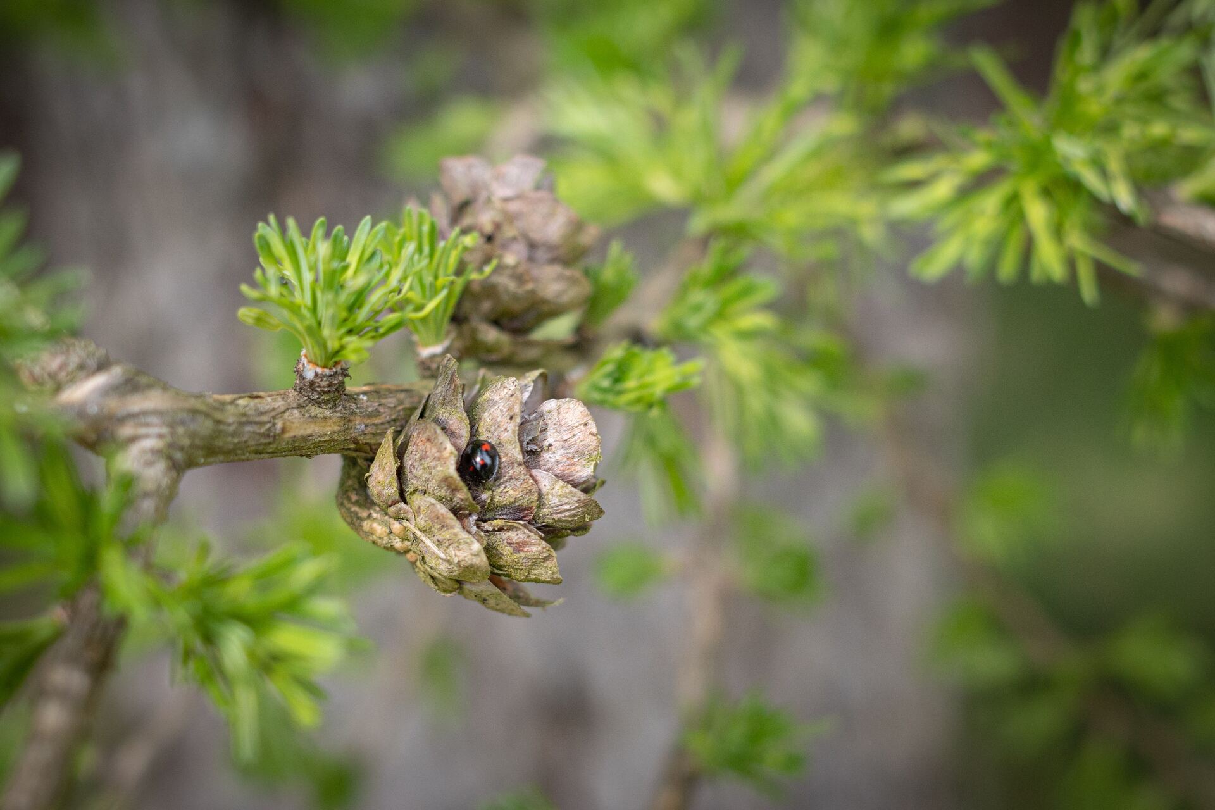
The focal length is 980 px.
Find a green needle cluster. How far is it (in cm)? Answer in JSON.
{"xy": [356, 285], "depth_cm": 8.5}
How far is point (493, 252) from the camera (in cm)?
10.4
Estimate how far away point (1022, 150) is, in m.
0.115
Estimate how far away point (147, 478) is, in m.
0.080
